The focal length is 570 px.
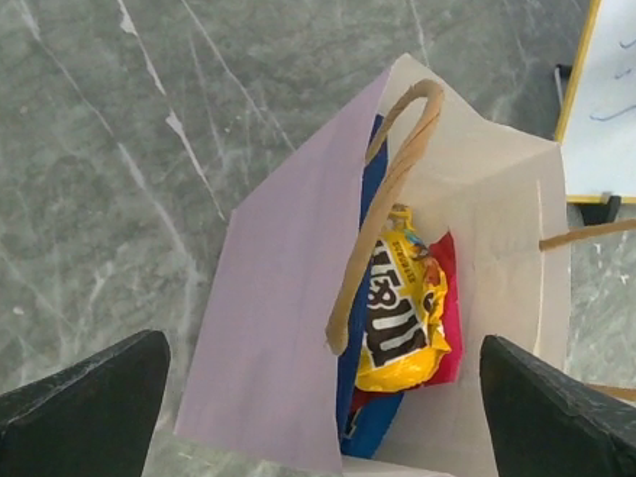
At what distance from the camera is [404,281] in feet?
0.826

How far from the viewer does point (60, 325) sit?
0.332 metres

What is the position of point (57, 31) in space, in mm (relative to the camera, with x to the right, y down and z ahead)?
(-165, -131, 376)

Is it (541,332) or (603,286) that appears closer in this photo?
(541,332)

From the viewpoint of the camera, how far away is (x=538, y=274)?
23.4 centimetres

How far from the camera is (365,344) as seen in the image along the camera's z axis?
0.232m

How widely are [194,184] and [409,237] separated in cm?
17.1

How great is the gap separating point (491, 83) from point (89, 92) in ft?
1.116

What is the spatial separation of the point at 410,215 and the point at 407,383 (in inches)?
4.03

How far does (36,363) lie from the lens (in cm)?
32.2

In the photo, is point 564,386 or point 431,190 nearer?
point 564,386

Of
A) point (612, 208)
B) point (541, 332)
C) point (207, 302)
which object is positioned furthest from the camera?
point (612, 208)

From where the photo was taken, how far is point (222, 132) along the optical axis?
15.87 inches

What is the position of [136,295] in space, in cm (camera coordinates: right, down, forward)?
(-11.1, 3.5, 35.3)

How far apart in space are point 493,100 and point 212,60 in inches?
10.00

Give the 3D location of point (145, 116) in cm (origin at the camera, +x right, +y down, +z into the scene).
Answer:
(-11.3, -7.9, 38.4)

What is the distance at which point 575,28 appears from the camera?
1.931ft

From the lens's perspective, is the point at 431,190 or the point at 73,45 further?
the point at 73,45

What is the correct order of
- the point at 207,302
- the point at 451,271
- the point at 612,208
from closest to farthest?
the point at 451,271 < the point at 207,302 < the point at 612,208

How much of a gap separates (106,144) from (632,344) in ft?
1.570

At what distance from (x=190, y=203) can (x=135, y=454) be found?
0.258 metres

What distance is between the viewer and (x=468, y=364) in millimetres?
246

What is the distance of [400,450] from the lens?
0.259 m
